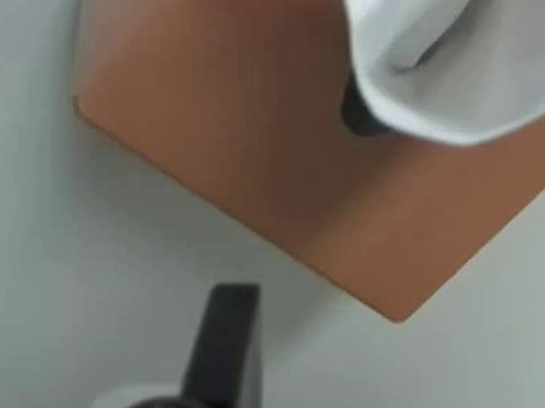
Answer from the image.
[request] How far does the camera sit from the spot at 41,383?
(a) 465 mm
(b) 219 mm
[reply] (a)
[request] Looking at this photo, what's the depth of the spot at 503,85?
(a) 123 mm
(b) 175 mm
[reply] (b)
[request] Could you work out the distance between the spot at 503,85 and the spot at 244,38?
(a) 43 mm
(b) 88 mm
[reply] (b)
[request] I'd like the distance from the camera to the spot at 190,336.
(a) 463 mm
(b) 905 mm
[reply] (a)
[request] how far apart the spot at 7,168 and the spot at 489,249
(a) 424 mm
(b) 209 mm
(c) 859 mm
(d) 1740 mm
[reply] (b)
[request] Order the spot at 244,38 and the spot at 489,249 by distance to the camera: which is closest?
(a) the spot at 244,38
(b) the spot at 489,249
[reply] (a)
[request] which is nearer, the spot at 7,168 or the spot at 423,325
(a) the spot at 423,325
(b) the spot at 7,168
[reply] (b)
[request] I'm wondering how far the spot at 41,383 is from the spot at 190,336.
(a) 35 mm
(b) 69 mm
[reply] (b)
